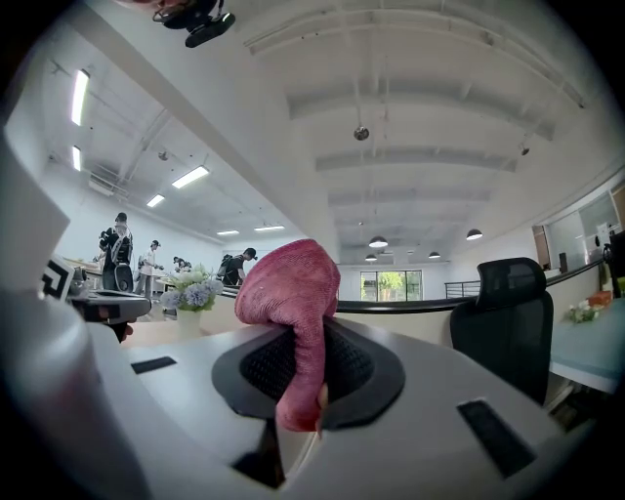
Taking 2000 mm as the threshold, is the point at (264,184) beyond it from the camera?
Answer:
no
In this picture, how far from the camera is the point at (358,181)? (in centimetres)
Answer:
330.5 cm
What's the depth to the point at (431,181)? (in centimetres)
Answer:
289.8 cm
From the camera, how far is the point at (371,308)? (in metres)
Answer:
0.496 m
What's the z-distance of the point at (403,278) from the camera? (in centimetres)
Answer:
588.3 cm
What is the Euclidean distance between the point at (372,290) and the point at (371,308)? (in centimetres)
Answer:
622.7 cm
